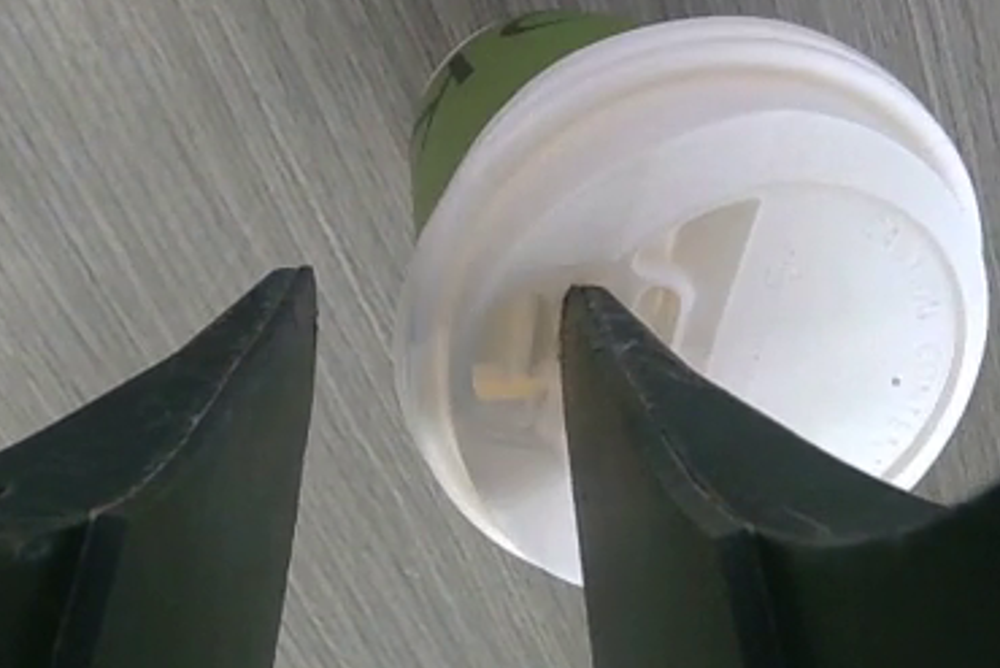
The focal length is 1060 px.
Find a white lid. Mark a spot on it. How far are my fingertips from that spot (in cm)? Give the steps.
Where the fingertips would meet: pixel (432, 305), depth: about 14.9 cm
White lid: pixel (728, 171), depth: about 13.5 cm
Forward = object depth - fingertip depth = 13.5 - 14.9 = -1.4 cm
Right of the fingertips: about 3.8 cm
Down from the fingertips: about -1.9 cm
Total distance = sqrt(forward^2 + right^2 + down^2) = sqrt((-1.4)^2 + 3.8^2 + (-1.9)^2) = 4.5 cm
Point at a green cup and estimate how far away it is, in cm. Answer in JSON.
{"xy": [477, 82], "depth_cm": 22.2}
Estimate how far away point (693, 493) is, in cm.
7.4
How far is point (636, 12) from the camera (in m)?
0.254
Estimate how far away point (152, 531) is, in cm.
6.7
